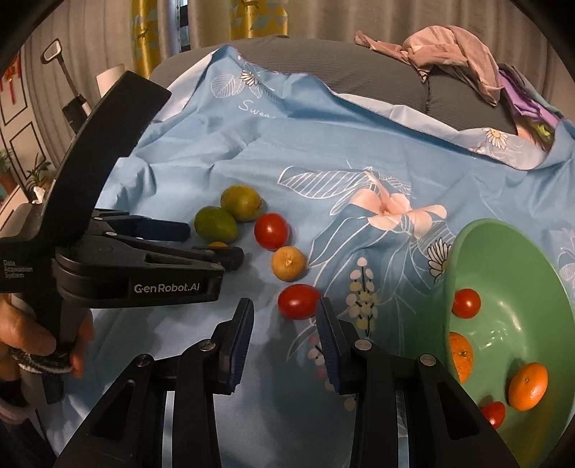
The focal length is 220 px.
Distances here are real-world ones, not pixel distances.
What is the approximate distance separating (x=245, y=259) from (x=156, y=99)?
0.145 m

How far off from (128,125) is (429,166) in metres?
0.388

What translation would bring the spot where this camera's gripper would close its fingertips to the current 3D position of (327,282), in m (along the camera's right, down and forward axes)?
(0.030, -0.010, 0.035)

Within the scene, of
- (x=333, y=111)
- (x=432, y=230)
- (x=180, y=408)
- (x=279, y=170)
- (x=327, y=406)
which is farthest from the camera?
(x=333, y=111)

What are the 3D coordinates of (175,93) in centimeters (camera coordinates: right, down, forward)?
(-29.0, -40.1, 42.2)

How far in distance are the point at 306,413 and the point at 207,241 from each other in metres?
0.162

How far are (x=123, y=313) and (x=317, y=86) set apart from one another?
1.580 feet

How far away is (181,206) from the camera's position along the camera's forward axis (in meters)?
0.236

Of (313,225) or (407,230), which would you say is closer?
(407,230)

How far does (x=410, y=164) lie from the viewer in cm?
28.8

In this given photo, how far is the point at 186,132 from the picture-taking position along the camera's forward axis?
14.68 inches

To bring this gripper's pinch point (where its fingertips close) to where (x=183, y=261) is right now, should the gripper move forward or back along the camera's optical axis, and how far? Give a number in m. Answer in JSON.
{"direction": "back", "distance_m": 0.027}

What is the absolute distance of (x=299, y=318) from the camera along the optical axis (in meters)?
0.148

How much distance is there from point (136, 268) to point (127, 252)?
16 mm

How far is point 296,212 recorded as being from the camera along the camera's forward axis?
8.64 inches

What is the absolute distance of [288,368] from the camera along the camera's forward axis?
132 millimetres

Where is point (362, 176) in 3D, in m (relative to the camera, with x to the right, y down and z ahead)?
(0.079, -0.072, 0.212)

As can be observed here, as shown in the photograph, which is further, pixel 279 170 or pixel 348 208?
pixel 279 170

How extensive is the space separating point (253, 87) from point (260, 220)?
407 mm

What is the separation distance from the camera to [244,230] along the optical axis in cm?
21.1

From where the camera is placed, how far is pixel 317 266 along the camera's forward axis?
0.603 ft

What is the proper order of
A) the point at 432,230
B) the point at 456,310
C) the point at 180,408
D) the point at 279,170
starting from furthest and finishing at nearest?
the point at 279,170, the point at 432,230, the point at 456,310, the point at 180,408

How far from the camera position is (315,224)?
0.689 feet

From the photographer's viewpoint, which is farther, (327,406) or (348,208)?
(348,208)

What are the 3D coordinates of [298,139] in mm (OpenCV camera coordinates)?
(19, -178, 338)

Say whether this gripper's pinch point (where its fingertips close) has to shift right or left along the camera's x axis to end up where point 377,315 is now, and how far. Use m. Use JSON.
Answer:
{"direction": "right", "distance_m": 0.056}

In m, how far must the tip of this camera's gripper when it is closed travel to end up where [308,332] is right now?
0.033
